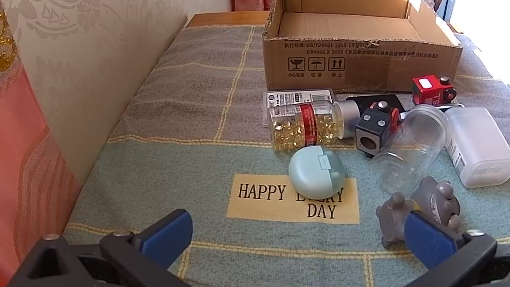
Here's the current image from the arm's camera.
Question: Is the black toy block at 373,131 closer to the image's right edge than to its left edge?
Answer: Yes.

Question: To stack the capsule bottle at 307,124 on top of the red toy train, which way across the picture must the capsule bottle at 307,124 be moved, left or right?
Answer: Right.

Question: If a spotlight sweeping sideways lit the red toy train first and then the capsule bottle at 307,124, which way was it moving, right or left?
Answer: Left.

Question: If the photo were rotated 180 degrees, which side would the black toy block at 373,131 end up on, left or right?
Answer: Left.

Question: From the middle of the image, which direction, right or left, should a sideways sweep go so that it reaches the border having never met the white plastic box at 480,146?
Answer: Left.

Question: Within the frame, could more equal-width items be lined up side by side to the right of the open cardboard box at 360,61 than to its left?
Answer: No.

